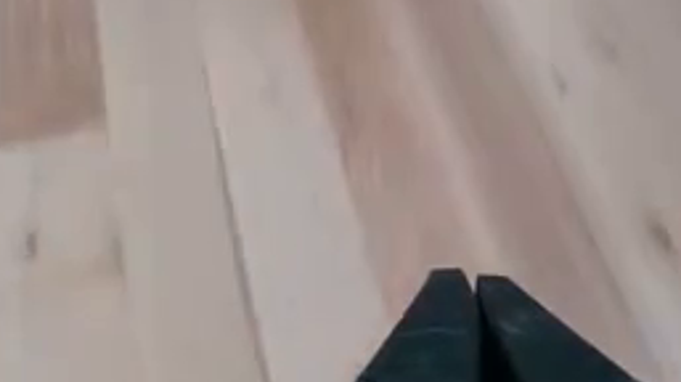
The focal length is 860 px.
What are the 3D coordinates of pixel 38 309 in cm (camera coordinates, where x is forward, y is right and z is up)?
(32.2, -11.0, -4.3)

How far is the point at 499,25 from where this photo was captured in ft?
1.213

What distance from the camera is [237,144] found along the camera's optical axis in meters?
0.352

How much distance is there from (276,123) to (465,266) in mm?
103

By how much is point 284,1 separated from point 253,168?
9.4 centimetres

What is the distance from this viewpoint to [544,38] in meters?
0.361

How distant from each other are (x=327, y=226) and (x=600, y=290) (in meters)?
0.102

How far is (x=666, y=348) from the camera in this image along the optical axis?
0.920ft

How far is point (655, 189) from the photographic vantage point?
31.3cm

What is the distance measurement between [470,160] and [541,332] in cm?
25.1

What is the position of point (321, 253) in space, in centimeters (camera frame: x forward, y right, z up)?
(31.7, -0.6, -2.3)

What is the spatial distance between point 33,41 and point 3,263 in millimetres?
118

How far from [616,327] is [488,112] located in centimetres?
10.2

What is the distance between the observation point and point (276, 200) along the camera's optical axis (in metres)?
0.334

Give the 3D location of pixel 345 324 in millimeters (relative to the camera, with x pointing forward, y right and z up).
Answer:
(299, 2, -46)

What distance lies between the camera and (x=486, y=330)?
86mm

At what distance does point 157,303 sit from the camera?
1.035 ft

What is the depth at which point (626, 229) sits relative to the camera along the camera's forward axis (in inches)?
12.03
